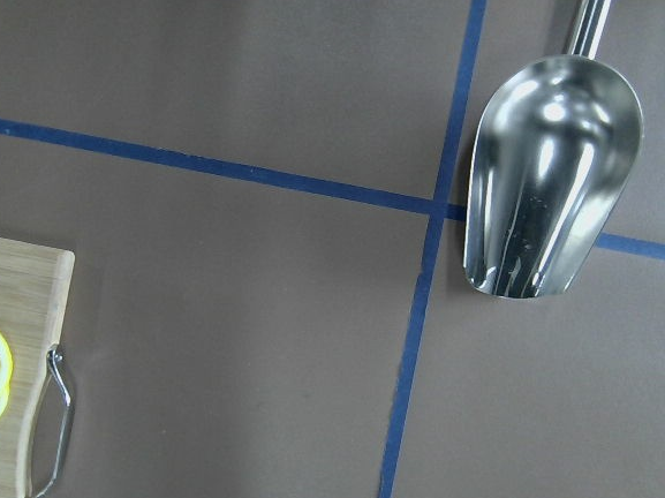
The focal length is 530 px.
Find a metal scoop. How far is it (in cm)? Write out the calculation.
Pixel: (544, 185)
Edges: (483, 291), (597, 62)
Apparent size = sqrt((597 - 483)^2 + (291 - 62)^2) = 256 px
Physical size ≈ 14.9 cm
Depth = focal length * physical size / apparent size = 530 * 14.9 / 256 = 30.8 cm
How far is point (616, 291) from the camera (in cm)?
35.7
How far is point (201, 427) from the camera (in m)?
0.356
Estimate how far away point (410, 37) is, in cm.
35.2
